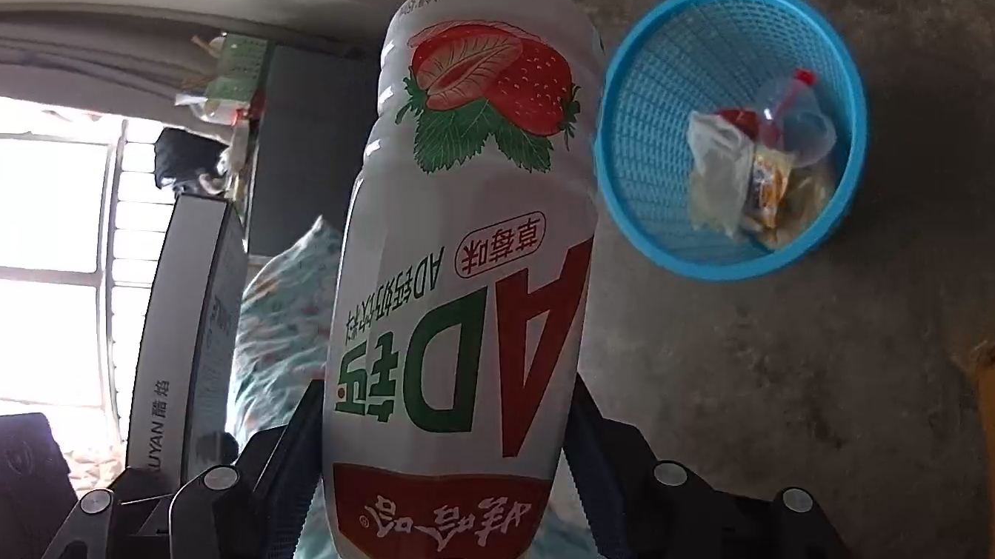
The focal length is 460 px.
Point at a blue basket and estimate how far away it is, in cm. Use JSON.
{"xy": [706, 47], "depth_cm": 33.5}
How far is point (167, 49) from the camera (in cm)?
105.7
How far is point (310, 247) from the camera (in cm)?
67.9
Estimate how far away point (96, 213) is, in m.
1.963
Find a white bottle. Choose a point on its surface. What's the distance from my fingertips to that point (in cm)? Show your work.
Where the fingertips would meet: pixel (452, 401), depth ≈ 12.9 cm
White bottle: pixel (459, 308), depth ≈ 8.4 cm
Ahead = object depth - fingertip depth = 8.4 - 12.9 = -4.5 cm
Right of the fingertips ≈ 0.1 cm
Down from the fingertips ≈ -3.1 cm
Straight-line distance = √(ahead² + right² + down²) = √((-4.5)² + 0.1² + (-3.1)²) = 5.5 cm
